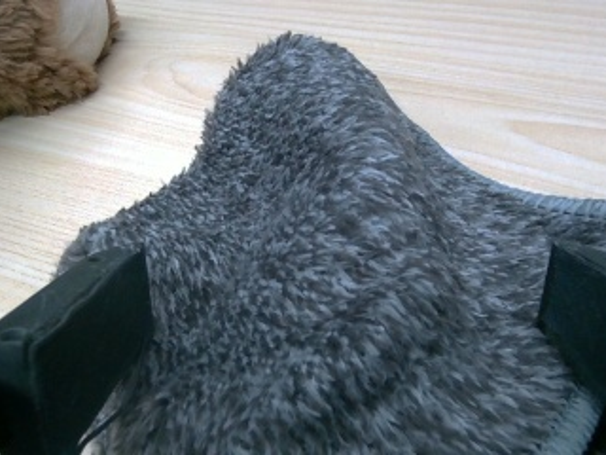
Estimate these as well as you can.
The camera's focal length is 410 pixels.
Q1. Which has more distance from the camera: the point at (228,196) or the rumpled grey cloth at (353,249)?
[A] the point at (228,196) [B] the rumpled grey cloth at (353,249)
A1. [A]

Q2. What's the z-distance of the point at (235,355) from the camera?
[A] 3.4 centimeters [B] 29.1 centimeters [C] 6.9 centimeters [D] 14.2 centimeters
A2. [C]

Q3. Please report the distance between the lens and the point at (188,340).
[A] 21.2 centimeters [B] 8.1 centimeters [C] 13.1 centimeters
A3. [B]

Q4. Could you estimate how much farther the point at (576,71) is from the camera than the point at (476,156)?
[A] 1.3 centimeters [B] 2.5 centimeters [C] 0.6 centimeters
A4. [B]

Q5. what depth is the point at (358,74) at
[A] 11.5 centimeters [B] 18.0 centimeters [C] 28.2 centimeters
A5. [A]

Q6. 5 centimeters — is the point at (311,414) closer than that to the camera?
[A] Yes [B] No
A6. [B]

